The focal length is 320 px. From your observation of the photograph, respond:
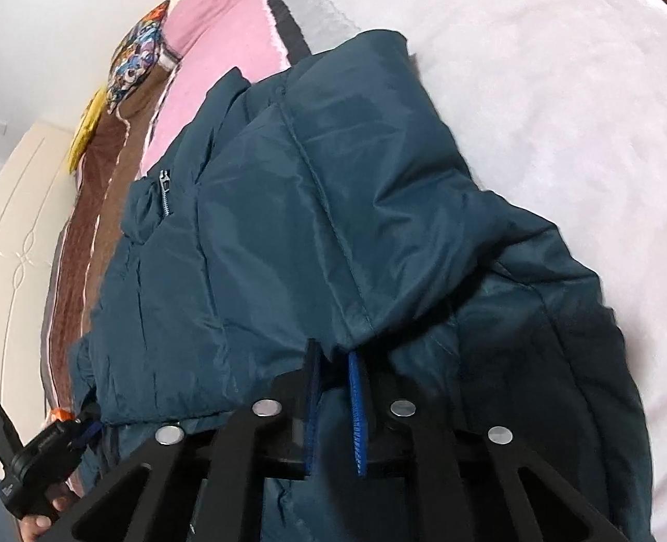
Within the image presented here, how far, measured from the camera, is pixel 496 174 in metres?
0.129

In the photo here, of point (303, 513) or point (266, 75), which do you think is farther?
point (266, 75)

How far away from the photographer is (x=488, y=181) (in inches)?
5.19

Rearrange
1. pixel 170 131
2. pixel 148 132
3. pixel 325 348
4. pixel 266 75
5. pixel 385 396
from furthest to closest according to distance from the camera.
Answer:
pixel 148 132
pixel 170 131
pixel 266 75
pixel 325 348
pixel 385 396

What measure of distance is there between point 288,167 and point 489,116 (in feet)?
0.357

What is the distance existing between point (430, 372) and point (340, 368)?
35mm

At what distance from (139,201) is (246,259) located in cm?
26.5

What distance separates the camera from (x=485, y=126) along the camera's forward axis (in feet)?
0.449

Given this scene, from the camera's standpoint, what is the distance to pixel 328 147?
0.140 meters

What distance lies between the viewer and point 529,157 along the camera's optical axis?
0.393ft

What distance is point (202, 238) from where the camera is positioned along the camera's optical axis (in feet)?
0.615

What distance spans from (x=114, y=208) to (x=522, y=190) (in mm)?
741

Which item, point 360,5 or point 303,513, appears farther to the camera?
point 360,5

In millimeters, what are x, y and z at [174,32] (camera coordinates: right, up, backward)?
(-518, 777, -710)

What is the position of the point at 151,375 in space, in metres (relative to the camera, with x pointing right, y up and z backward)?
(-0.138, -0.079, -0.201)

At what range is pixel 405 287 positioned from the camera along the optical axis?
10.2 centimetres

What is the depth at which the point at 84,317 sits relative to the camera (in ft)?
1.742

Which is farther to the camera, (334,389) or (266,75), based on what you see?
(266,75)

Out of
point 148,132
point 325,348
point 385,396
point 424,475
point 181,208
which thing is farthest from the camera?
point 148,132

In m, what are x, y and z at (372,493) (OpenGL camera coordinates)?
(0.016, -0.092, -0.107)

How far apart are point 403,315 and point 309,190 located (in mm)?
71

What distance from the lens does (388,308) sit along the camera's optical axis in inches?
4.09

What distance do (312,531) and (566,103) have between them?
0.248m
